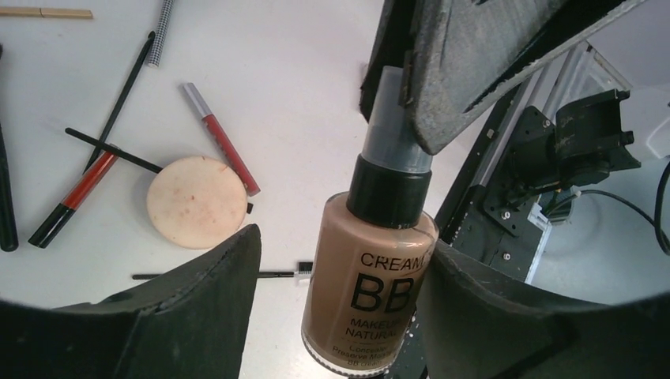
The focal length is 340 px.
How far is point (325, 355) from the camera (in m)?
0.110
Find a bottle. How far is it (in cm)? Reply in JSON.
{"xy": [378, 236], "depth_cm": 9.4}
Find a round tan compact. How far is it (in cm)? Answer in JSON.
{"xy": [196, 197], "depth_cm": 31.6}
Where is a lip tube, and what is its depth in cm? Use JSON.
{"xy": [62, 215], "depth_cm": 28.6}
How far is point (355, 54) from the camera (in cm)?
43.2
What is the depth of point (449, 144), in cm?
45.2
